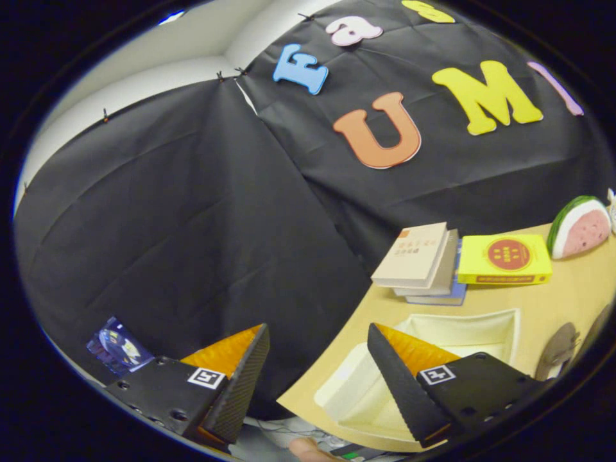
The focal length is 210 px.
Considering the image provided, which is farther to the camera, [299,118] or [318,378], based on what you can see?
[299,118]

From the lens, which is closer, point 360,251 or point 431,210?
point 431,210

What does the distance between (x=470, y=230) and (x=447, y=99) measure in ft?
2.034

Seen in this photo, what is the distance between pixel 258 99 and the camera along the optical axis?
0.918 meters

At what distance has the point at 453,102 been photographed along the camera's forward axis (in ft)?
1.467

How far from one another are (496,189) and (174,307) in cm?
137.9

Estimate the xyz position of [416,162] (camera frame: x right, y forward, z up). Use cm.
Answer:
(42.2, 69.2, 31.3)

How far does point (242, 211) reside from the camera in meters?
0.868

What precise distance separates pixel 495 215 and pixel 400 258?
1.617 ft

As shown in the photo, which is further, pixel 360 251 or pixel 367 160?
pixel 360 251

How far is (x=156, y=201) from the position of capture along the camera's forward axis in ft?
2.231

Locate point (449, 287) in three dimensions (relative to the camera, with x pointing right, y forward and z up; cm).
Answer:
(34.6, 40.4, -16.1)

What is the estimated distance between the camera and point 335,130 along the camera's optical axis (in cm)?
83.8

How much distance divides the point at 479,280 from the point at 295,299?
76.0 centimetres

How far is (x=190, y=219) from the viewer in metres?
0.754

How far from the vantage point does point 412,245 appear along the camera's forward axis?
594mm

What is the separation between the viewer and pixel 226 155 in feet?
2.816

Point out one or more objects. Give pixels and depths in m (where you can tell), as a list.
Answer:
- watermelon-slice toy (580, 228)
- dark shoe (557, 350)
- storage box (458, 333): 0.253 m
- tabletop (573, 289)
- yellow book (506, 258)
